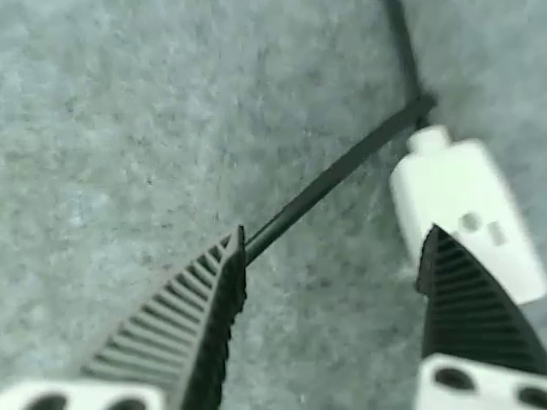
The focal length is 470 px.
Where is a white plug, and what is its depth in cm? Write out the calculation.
Pixel: (450, 185)
Edge pixels: (407, 245), (513, 200)
Size in pixels = √((513 − 407)² + (245 − 200)²) = 115 px
Real size ≈ 3.4 cm
Depth = focal length × real size / size in pixels = 470 × 3.4 / 115 = 13.9 cm
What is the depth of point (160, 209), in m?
0.15
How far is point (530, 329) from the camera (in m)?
0.09
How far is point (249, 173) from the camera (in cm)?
15.7
